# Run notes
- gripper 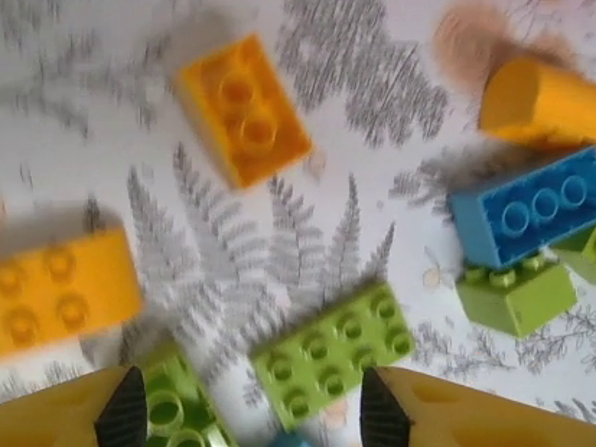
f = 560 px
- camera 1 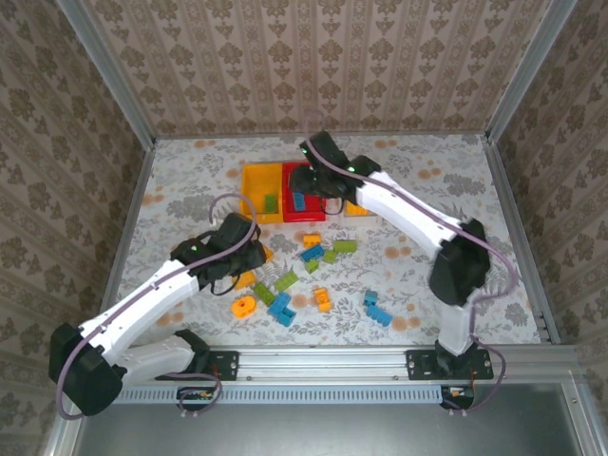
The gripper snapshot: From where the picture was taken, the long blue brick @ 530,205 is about 23.0 centimeters away.
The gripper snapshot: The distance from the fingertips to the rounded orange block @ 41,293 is 11.1 centimeters.
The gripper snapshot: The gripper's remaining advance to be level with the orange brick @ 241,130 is 11.7 centimeters.
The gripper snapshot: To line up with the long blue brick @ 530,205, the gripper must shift right.
